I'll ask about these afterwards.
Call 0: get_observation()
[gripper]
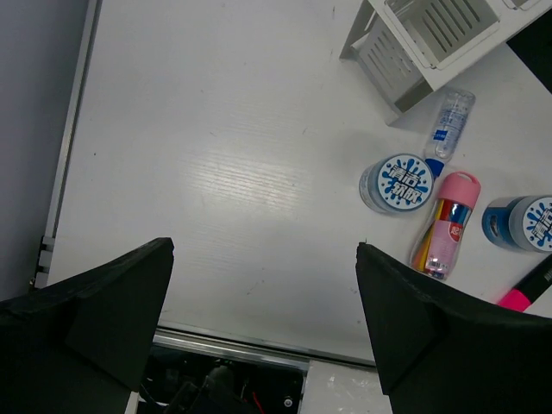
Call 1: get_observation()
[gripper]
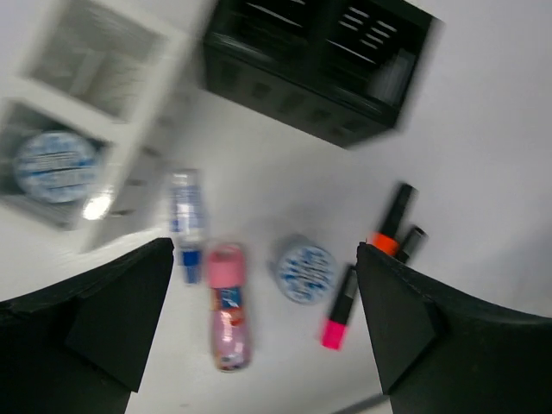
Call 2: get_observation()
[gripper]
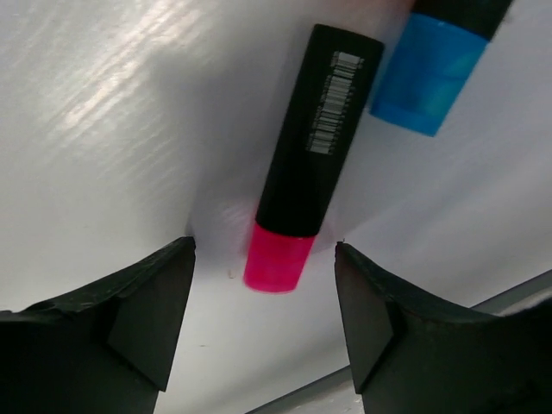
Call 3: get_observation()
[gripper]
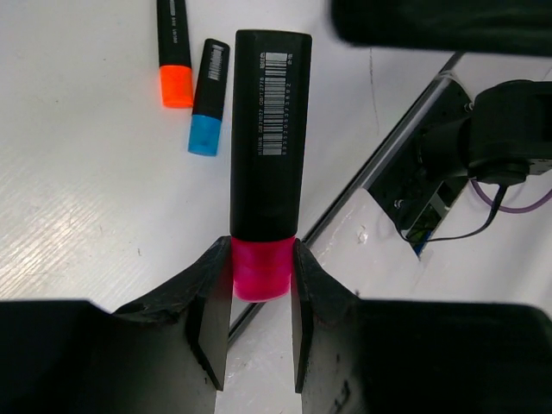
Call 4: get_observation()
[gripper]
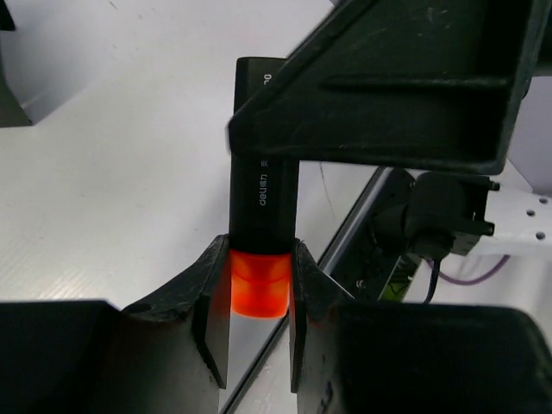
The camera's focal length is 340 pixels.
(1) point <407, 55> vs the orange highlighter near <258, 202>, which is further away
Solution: the orange highlighter near <258, 202>
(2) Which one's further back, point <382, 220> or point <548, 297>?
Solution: point <548, 297>
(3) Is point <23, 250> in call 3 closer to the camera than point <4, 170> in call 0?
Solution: yes
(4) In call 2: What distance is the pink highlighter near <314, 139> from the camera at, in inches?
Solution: about 4.5 inches
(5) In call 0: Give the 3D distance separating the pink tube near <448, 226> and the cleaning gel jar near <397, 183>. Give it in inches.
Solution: about 3.5 inches
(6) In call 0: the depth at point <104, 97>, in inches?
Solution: about 17.0 inches
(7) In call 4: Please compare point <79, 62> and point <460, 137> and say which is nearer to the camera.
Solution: point <460, 137>
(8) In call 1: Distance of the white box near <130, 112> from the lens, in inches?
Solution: about 10.0 inches
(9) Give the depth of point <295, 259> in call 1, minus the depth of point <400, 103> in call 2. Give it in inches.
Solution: 9.2 inches
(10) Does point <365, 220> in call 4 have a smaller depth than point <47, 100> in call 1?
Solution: no
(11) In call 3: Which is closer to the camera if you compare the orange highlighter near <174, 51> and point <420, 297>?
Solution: the orange highlighter near <174, 51>
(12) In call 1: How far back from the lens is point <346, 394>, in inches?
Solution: about 17.0 inches
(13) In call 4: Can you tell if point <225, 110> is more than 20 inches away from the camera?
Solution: no
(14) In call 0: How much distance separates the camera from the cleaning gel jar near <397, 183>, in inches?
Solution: about 14.2 inches
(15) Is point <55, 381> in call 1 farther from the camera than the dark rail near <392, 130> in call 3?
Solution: no
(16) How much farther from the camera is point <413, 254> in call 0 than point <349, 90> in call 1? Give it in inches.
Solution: 5.2 inches
